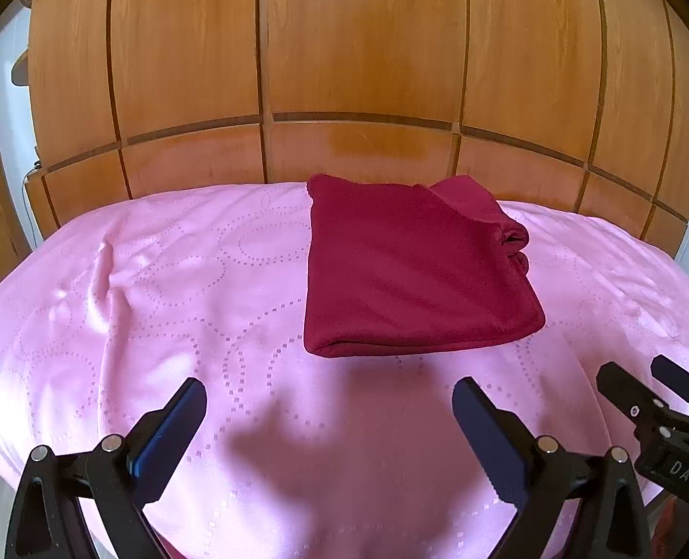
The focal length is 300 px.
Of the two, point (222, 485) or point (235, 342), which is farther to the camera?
point (235, 342)

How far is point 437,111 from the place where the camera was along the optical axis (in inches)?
20.53

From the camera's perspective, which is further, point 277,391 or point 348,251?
point 348,251

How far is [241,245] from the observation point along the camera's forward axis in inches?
15.01

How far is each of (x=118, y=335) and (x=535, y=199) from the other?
839 mm

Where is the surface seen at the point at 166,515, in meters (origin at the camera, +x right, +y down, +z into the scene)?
(-0.108, 0.144, 0.116)

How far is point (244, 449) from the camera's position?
163 millimetres

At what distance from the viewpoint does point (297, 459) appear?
0.531ft

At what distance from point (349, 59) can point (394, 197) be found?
35.5 centimetres

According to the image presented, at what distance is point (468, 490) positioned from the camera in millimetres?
143

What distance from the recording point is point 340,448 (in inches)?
6.69

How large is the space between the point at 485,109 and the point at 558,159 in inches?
9.59

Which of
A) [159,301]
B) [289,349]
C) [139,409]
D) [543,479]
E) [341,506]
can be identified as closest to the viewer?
[543,479]

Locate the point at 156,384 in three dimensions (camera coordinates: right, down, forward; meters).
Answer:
(-0.145, 0.080, 0.191)

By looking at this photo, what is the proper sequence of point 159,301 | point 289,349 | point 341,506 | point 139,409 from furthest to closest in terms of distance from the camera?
point 159,301 > point 289,349 > point 139,409 > point 341,506

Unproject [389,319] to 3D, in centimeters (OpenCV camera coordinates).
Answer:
(3.4, 3.0, 22.4)

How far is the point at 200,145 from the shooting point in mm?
551

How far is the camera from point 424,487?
0.485 ft

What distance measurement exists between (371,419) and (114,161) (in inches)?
30.69

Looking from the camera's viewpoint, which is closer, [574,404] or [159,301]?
[574,404]

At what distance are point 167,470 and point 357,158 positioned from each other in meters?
0.61

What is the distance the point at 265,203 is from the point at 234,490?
43.0 centimetres

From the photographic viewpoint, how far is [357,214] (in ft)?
0.99
